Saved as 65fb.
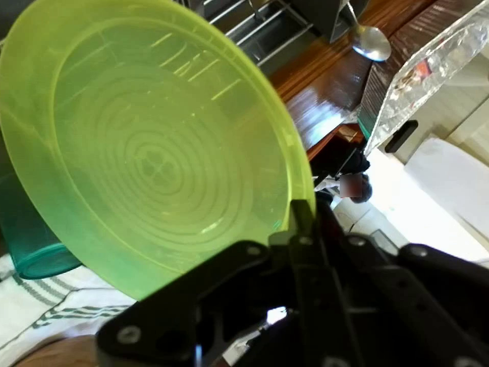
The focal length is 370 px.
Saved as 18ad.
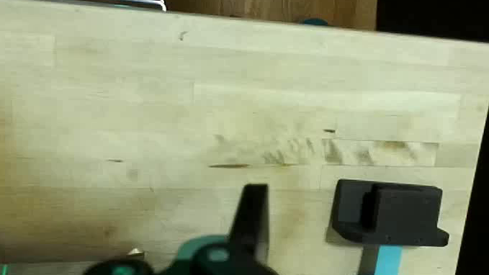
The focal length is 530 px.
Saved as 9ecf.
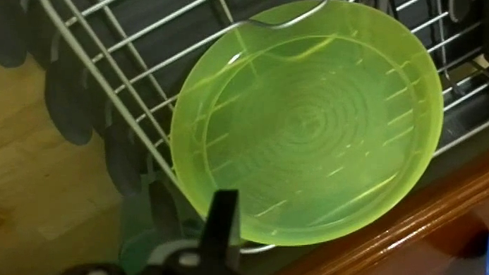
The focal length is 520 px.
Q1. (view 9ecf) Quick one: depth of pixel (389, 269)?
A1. 491 millimetres.

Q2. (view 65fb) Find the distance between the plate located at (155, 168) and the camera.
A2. 212 millimetres.

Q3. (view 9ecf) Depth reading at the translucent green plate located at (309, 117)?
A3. 362 millimetres.

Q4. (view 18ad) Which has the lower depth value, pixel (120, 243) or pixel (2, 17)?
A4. Pixel (2, 17).

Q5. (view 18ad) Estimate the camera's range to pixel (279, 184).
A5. 450 millimetres.

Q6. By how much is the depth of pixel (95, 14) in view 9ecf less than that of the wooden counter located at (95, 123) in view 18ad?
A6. 68 millimetres.

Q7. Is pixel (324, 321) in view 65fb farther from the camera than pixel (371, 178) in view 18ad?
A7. Nope.

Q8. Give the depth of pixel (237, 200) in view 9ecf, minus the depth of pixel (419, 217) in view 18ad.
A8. -293 millimetres.

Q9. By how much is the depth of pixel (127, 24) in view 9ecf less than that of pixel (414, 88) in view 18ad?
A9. 81 millimetres.

